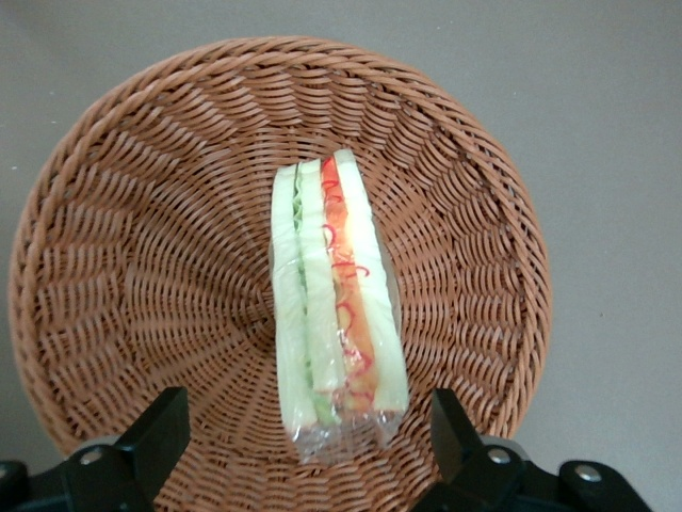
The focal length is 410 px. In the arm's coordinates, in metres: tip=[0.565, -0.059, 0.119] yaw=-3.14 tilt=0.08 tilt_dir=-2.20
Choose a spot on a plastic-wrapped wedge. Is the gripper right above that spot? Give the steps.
Plastic-wrapped wedge: at (336, 309)
Spot straight below the gripper: (313, 394)
Error right in the picture ~ 0.010 m
Error up in the picture ~ 0.033 m
Picture right, in the arm's axes = (cos(yaw), sin(yaw)) = (cos(-3.14), sin(-3.14)) = (-1.000, -0.002)
Picture up, in the arm's axes = (-sin(yaw), cos(yaw)) = (0.002, -1.000)
Move = error right * picture right + error up * picture up = 0.010 * (-1.000, -0.002) + 0.033 * (0.002, -1.000) = (-0.010, -0.033) m
Target = tip + move = (0.565, -0.059) + (-0.010, -0.033) = (0.555, -0.092) m
Length of the move = sqrt((-0.010)**2 + (-0.033)**2) = 0.034 m
Lined up (within 0.02 m)? 0.034 >= 0.02, so no
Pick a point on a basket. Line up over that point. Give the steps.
Basket: at (128, 245)
Spot straight below the gripper: (313, 394)
Error right in the picture ~ -0.117 m
Error up in the picture ~ 0.053 m
Picture right, in the arm's axes = (cos(yaw), sin(yaw)) = (cos(-3.14), sin(-3.14)) = (-1.000, -0.002)
Picture up, in the arm's axes = (-sin(yaw), cos(yaw)) = (0.002, -1.000)
Move = error right * picture right + error up * picture up = -0.117 * (-1.000, -0.002) + 0.053 * (0.002, -1.000) = (0.117, -0.053) m
Target = tip + move = (0.565, -0.059) + (0.117, -0.053) = (0.682, -0.112) m
Length of the move = sqrt(0.117**2 + (-0.053)**2) = 0.128 m
Lined up already (within 0.02 m)? 0.128 >= 0.02, so no
